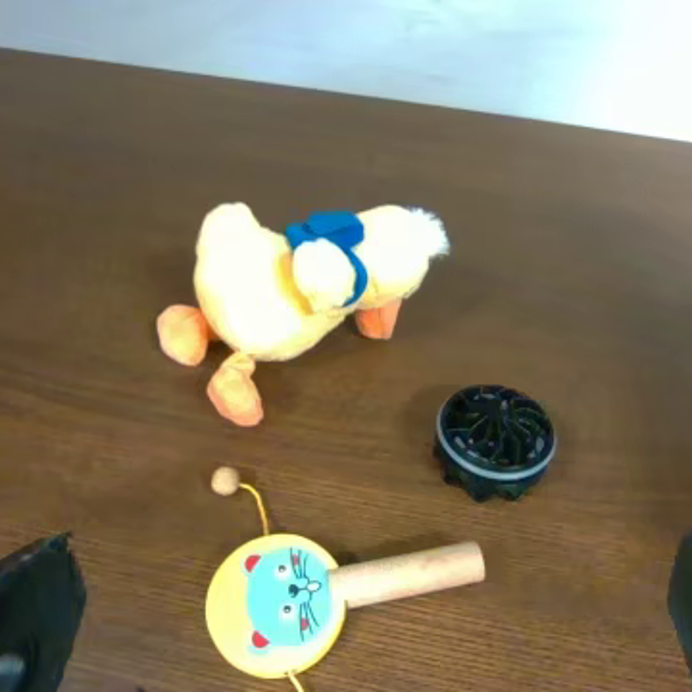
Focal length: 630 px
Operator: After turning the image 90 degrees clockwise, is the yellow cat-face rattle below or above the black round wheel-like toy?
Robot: above
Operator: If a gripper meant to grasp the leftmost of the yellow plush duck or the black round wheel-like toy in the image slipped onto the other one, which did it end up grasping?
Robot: the black round wheel-like toy
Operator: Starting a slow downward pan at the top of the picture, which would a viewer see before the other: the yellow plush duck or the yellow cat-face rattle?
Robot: the yellow plush duck
